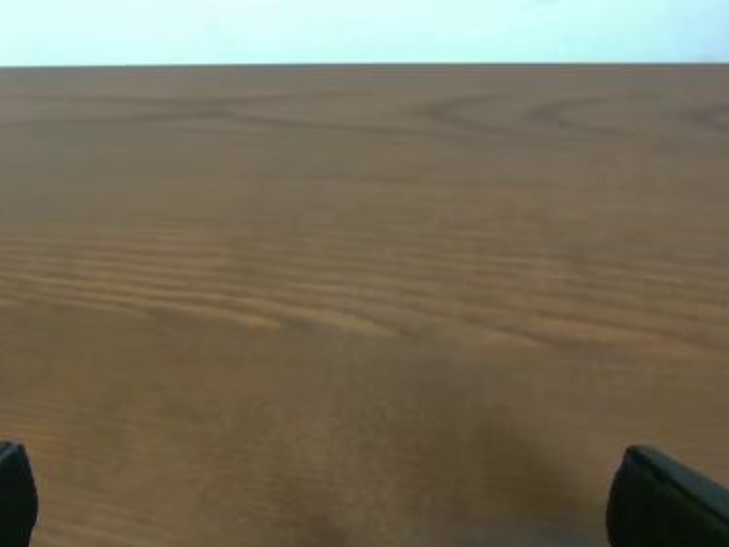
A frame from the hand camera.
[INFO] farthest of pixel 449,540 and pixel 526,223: Pixel 526,223.
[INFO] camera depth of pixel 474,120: 0.501 meters.
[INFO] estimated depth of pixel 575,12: 0.570 meters.
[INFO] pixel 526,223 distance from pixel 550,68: 0.244 meters.
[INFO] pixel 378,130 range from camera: 0.497 meters.
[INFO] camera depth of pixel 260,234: 0.396 meters.
